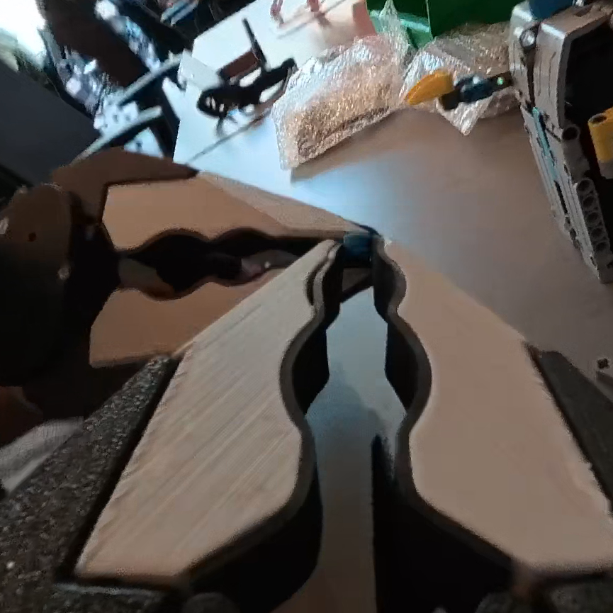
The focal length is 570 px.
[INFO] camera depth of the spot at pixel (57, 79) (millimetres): 3941
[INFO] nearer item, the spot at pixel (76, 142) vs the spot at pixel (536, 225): spot at pixel (536, 225)
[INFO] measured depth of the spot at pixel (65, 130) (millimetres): 1465
